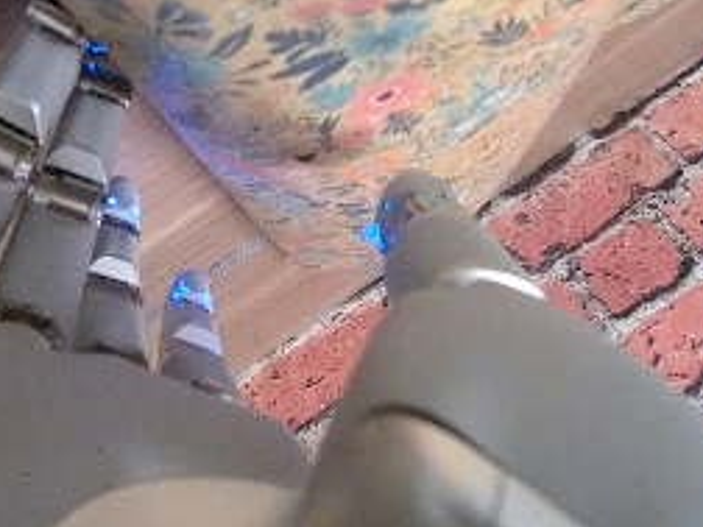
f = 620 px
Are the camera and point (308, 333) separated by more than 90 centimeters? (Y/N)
N.

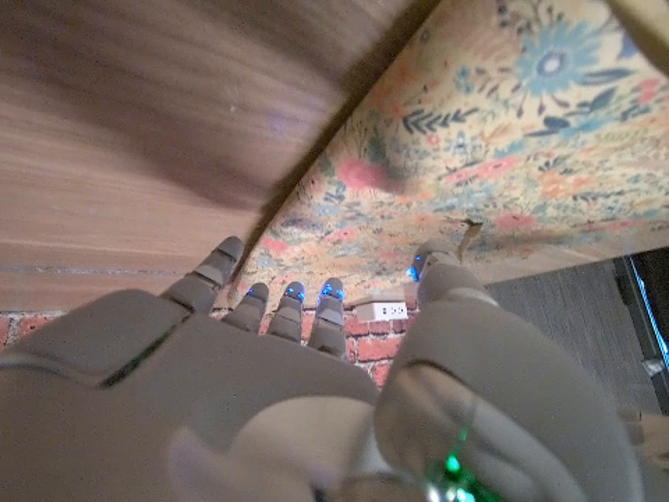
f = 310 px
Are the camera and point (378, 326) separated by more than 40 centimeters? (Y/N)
Y.

